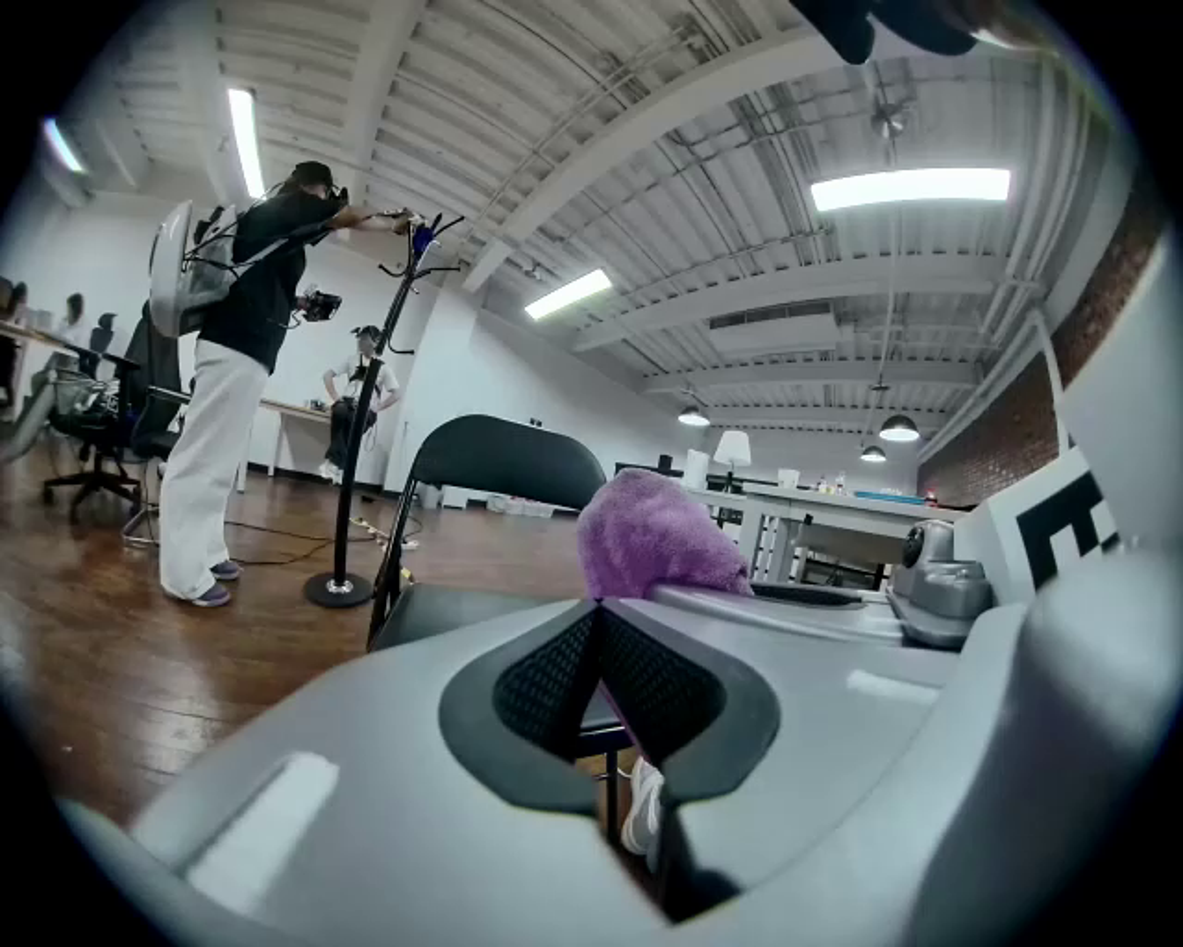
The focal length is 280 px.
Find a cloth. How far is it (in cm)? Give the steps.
Location: (657, 535)
Edges: (576, 535), (719, 530)
Apparent size = √((719 - 576)² + (535 - 530)²) = 143 px
Actual size ≈ 7.2 cm
Depth = focal length × actual size / apparent size = 280 × 7.2 / 143 = 14.1 cm
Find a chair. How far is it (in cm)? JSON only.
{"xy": [500, 459], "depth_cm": 59.6}
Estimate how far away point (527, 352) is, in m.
3.685
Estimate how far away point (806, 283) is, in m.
1.897
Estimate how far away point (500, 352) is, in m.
3.438
